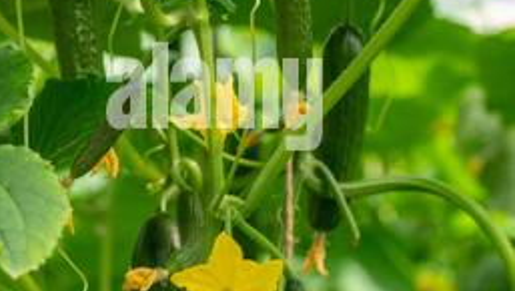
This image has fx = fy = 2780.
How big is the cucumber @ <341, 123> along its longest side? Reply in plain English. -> I'd put the cucumber @ <341, 123> at 0.4 ft.
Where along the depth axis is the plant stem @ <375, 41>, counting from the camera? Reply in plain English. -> Its depth is about 5.3 ft.
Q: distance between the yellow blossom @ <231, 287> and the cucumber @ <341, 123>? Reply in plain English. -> The distance is about 0.7 ft.
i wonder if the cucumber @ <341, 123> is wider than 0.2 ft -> no
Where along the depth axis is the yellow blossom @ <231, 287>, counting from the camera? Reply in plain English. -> The depth is 4.9 ft.
